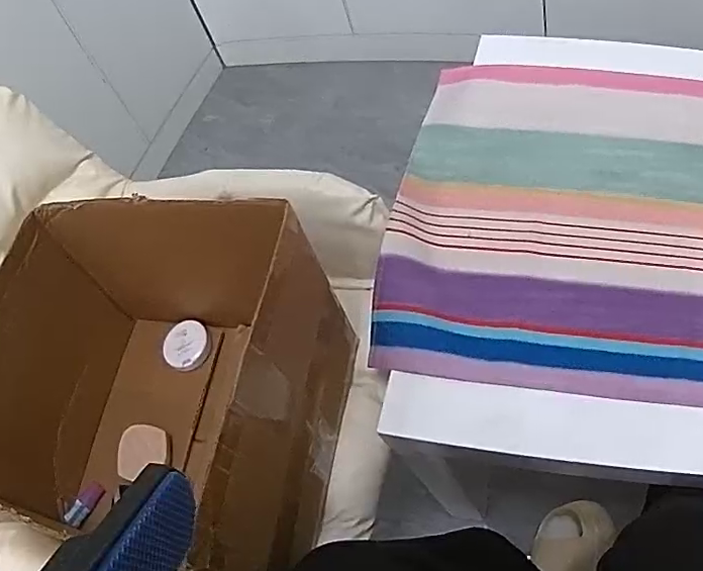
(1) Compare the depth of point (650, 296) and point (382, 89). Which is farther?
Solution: point (382, 89)
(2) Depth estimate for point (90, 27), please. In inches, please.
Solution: 47.5
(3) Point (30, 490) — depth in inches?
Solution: 22.1
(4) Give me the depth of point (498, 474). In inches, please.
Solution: 35.9
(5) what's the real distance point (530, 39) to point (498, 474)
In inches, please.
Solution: 25.2
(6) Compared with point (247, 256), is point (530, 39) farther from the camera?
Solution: yes
